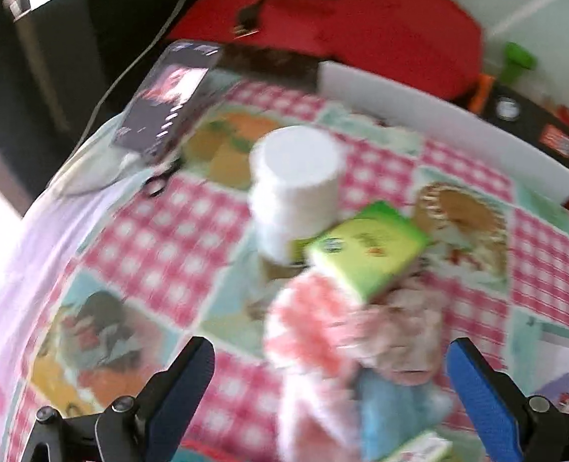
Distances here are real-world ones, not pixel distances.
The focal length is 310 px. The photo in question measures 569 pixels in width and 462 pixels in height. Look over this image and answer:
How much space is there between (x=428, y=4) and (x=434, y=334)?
0.478 meters

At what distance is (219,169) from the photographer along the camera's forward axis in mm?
291

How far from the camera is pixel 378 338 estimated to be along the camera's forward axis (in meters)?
0.134

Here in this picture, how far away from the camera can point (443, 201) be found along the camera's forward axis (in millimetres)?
272

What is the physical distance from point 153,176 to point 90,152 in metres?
0.113

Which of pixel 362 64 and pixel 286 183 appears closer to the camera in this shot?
pixel 286 183

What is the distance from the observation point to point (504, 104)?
28.3 centimetres

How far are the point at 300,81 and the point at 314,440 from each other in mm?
555

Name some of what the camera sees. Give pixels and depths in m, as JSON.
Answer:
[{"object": "pink towel", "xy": [325, 413], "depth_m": 0.142}]

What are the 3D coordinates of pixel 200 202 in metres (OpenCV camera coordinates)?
(-0.077, -0.027, 0.271)

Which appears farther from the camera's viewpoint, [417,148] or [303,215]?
[417,148]

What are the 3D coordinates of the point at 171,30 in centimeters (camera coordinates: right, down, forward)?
(-21.5, -35.9, 43.7)

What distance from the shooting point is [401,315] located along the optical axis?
0.171 meters

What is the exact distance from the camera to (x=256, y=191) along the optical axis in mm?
191

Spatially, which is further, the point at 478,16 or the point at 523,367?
the point at 478,16

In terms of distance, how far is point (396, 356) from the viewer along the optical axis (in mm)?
137

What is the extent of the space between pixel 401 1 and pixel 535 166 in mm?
293

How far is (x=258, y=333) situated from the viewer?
0.685 feet
